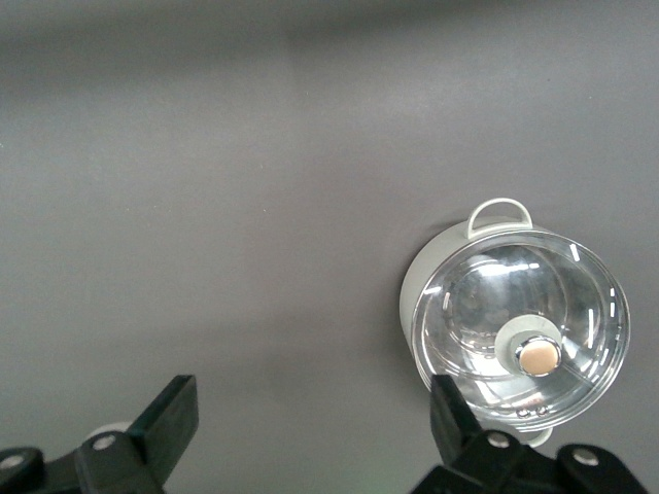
- I'm about to grab the round knob at (536, 354). How wide is it? (Unit: centimeters)
- approximately 4.3 centimetres
